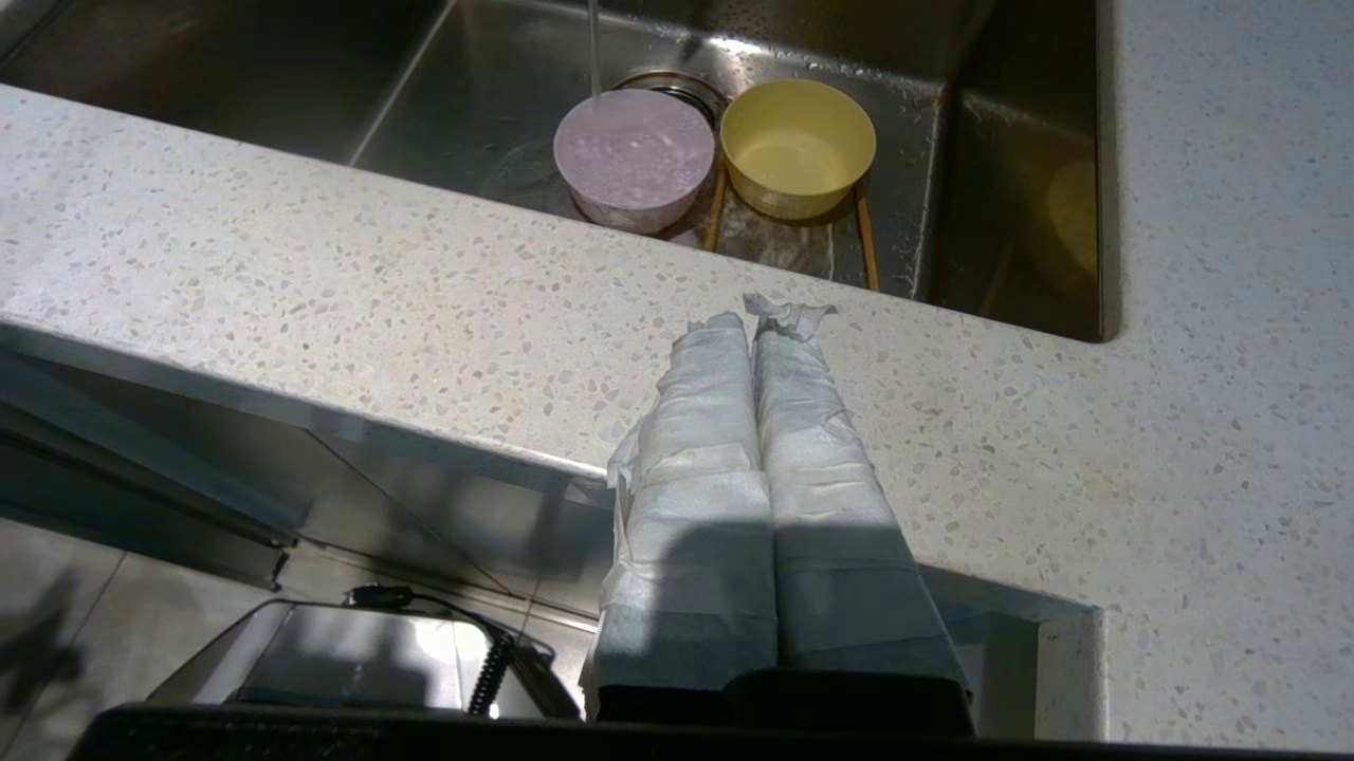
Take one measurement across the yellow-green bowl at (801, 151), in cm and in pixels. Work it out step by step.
Physical span ≈ 11.9 cm
Edges: (781, 79), (820, 217)
Span in pixels = √((820 - 781)² + (217 - 79)²) = 143 px
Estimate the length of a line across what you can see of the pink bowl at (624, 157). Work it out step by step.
Physical span ≈ 12.2 cm
Edges: (553, 139), (708, 178)
Span in pixels = √((708 - 553)² + (178 - 139)²) = 160 px
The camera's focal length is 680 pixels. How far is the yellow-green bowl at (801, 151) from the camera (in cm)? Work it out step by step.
Depth = focal length · physical span / span in pixels = 680 · 11.9 / 143 = 56.6 cm
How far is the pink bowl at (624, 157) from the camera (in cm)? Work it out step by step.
Depth = focal length · physical span / span in pixels = 680 · 12.2 / 160 = 51.9 cm
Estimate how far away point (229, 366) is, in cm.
24.0
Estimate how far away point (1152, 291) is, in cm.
25.7
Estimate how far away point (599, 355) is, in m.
0.244
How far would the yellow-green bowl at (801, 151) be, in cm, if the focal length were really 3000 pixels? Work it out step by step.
Depth = focal length · physical span / span in pixels = 3000 · 11.9 / 143 = 249.7 cm
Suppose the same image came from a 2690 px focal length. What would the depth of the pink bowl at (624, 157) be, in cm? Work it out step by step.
Depth = focal length · physical span / span in pixels = 2690 · 12.2 / 160 = 205.1 cm
